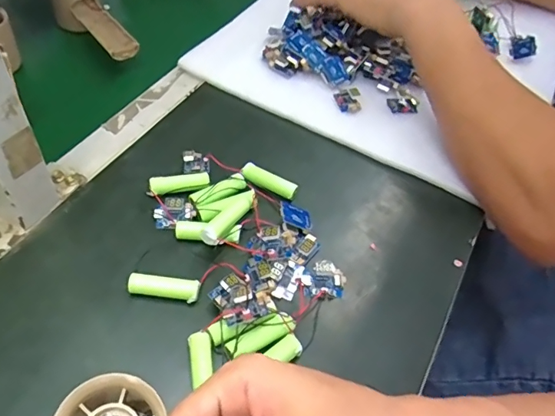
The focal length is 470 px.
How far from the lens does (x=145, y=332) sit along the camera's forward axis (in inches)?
12.73

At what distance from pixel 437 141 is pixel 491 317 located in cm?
21.3

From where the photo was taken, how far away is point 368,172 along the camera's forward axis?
0.448m

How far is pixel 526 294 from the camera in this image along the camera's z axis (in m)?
0.536

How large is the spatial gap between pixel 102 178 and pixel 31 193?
2.69 inches

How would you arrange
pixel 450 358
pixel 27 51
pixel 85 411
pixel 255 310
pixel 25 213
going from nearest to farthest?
1. pixel 85 411
2. pixel 255 310
3. pixel 25 213
4. pixel 450 358
5. pixel 27 51

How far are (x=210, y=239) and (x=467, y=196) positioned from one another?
23.7 centimetres

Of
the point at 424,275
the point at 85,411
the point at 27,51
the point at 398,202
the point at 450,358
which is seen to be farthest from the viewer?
the point at 27,51

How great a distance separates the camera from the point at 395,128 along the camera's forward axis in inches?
18.82

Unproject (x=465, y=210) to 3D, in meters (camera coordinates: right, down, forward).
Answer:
(0.168, 0.002, 0.438)

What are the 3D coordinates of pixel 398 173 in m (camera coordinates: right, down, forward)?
(0.112, -0.033, 0.450)

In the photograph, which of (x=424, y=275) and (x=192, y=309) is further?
(x=424, y=275)

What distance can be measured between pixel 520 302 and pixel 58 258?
18.53 inches

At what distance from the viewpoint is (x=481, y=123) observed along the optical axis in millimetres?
401

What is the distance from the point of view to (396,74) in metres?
0.511

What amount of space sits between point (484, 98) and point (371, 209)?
12.8 cm

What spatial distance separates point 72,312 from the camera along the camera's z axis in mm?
323

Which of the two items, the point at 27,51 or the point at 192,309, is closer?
the point at 192,309

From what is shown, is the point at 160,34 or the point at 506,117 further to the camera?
the point at 160,34

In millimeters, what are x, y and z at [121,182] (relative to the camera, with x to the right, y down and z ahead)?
(-134, -22, 399)

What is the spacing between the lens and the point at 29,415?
280mm

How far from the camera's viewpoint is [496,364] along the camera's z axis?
0.534 meters

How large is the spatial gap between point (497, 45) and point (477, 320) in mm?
318
